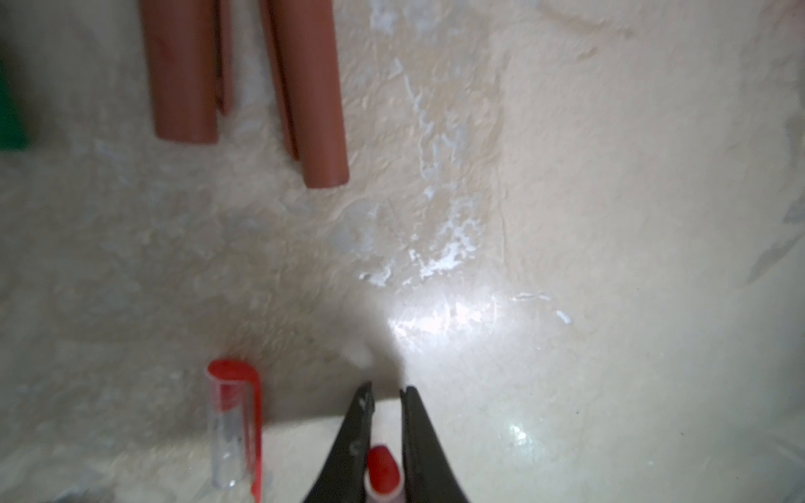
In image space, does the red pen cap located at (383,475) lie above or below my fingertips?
below

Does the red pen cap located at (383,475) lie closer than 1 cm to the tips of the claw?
no

